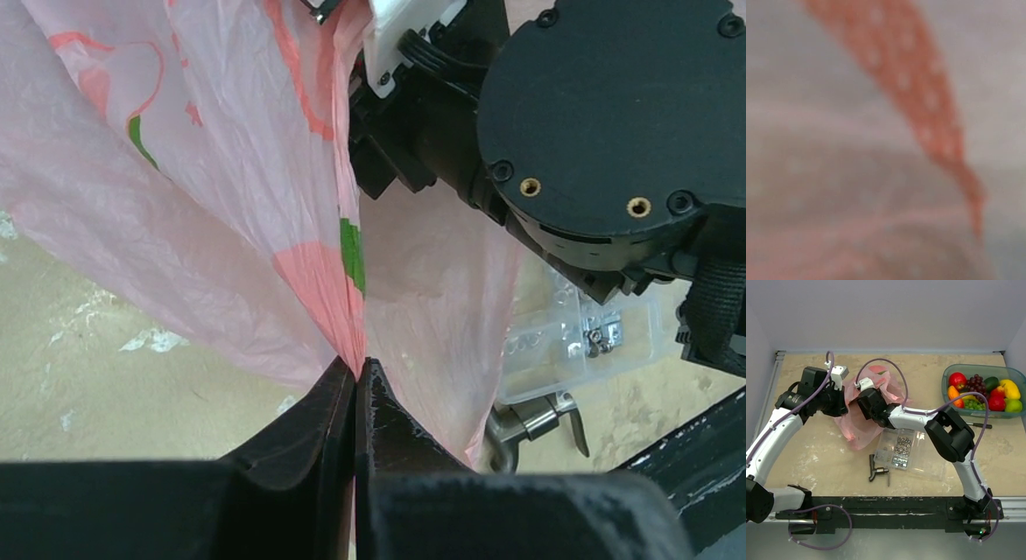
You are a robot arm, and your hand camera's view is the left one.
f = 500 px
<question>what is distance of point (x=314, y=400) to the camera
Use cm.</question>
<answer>10.6 cm</answer>
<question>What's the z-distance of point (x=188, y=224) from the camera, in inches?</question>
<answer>11.8 in</answer>
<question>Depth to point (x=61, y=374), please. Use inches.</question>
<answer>11.9 in</answer>
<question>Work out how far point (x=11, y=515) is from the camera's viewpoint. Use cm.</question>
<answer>3.2 cm</answer>
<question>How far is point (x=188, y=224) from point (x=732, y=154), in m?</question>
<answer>0.270 m</answer>
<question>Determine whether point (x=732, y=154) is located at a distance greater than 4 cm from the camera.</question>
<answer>Yes</answer>
